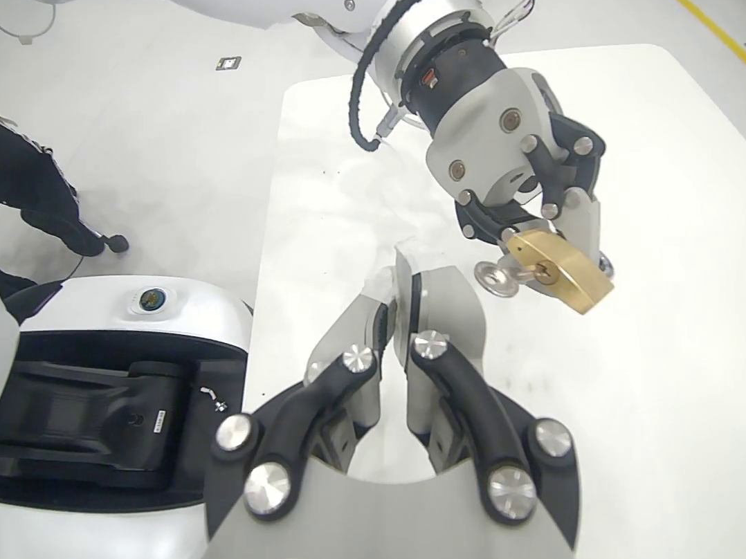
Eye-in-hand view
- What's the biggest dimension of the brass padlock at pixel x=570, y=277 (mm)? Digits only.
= 43
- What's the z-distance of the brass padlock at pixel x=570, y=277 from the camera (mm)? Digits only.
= 139
